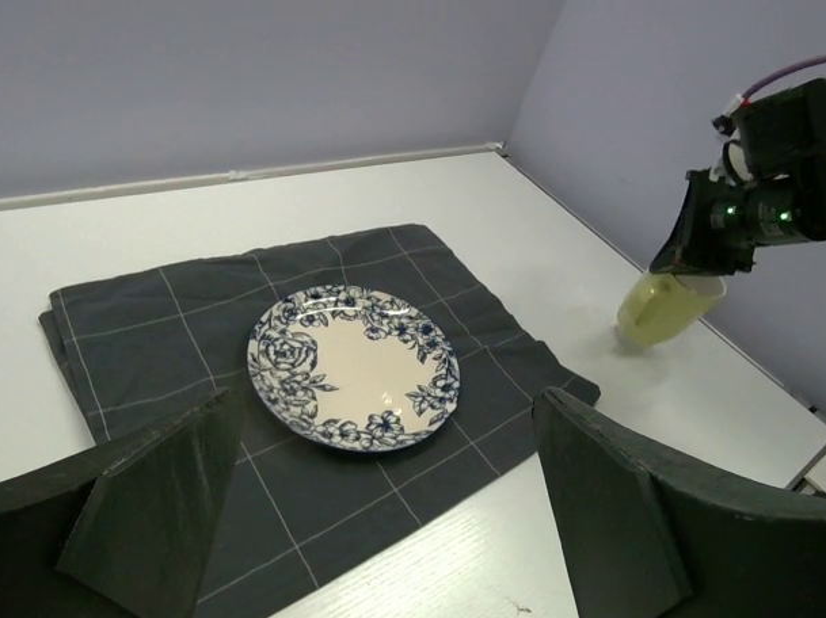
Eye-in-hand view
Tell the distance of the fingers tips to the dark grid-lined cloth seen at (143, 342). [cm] about 42.3 centimetres
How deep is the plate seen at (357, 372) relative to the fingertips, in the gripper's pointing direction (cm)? about 22.8 centimetres
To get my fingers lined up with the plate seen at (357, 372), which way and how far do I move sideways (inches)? 1.8 inches to the left
